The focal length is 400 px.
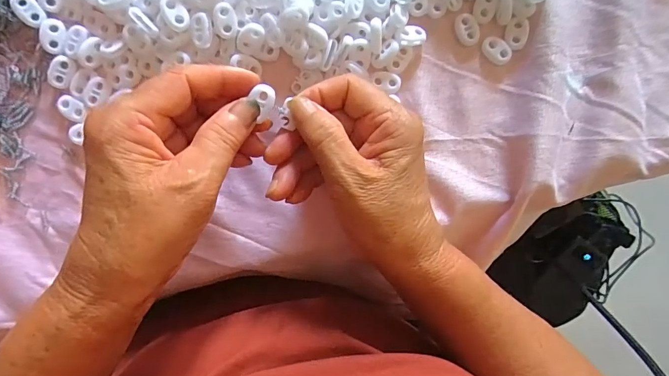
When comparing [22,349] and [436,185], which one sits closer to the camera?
[22,349]

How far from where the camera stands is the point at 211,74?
0.697 feet

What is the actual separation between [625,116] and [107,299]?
0.337 metres

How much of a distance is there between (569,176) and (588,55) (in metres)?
0.087

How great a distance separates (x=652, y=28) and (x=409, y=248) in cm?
24.2

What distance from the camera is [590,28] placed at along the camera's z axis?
273 mm

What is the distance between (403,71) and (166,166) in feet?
0.563

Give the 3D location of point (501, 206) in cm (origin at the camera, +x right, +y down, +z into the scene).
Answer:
(12.3, 1.3, 28.8)

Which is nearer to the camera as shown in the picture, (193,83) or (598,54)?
(193,83)

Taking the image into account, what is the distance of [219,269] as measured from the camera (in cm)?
29.3

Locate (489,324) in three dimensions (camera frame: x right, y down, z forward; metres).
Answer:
(0.095, 0.083, 0.240)

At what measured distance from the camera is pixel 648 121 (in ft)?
0.910

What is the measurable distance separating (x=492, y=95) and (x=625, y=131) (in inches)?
3.71

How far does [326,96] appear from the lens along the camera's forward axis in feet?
0.757

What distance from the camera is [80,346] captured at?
7.70 inches

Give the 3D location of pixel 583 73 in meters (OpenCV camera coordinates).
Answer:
(0.178, -0.082, 0.276)

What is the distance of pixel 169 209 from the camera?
0.612 feet

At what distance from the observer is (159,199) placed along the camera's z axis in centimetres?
18.6

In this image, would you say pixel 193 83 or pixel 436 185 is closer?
pixel 193 83

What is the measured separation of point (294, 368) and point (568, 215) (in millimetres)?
447

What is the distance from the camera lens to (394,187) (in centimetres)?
21.6
